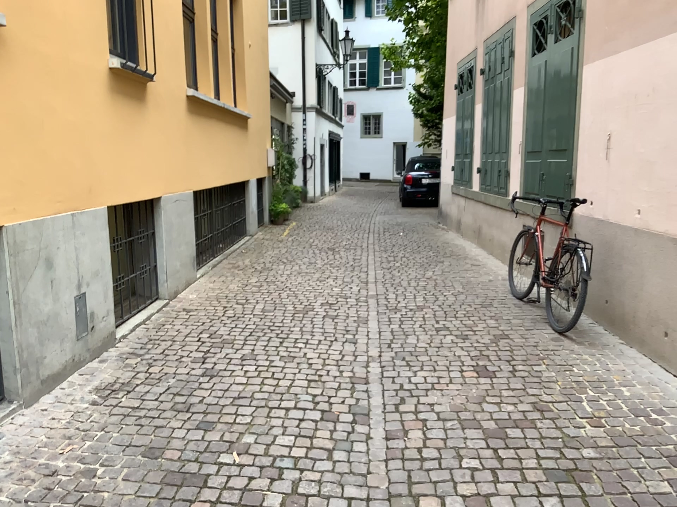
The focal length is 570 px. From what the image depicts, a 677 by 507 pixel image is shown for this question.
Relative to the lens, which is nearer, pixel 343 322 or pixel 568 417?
pixel 568 417

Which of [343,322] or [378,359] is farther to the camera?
[343,322]

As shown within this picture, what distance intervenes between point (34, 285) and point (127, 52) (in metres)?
2.06

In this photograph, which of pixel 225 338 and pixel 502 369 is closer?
pixel 502 369

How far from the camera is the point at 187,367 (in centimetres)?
387

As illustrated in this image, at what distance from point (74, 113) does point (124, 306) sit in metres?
1.60

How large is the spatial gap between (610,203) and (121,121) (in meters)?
3.85

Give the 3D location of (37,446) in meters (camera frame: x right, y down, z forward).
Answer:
(-1.45, 0.95, 2.79)

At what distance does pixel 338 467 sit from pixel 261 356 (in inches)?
60.5

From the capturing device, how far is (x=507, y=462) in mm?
2699

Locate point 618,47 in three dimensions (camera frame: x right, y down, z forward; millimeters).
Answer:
(2151, -1553, 4270)

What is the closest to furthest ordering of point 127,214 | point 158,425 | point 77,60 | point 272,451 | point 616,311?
point 272,451 < point 158,425 < point 77,60 < point 616,311 < point 127,214

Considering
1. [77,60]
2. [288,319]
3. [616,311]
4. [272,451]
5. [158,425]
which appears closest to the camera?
[272,451]

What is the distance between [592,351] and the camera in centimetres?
410

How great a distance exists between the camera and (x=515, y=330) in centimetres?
467

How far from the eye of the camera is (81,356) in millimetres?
3787

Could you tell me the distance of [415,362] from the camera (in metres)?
4.03

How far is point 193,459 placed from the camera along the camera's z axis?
8.93 ft

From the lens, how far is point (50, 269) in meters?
3.41

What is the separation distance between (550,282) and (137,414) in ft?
10.9

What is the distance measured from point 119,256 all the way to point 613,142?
155 inches

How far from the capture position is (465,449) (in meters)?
2.84

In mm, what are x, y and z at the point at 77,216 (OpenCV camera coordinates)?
(-1681, -245, 3725)
